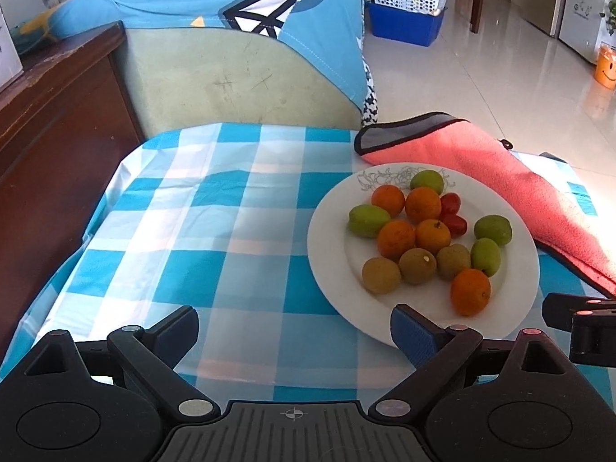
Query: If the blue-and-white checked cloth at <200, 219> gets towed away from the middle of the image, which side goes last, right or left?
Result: Right.
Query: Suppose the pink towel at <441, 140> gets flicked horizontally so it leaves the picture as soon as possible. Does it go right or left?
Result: Right.
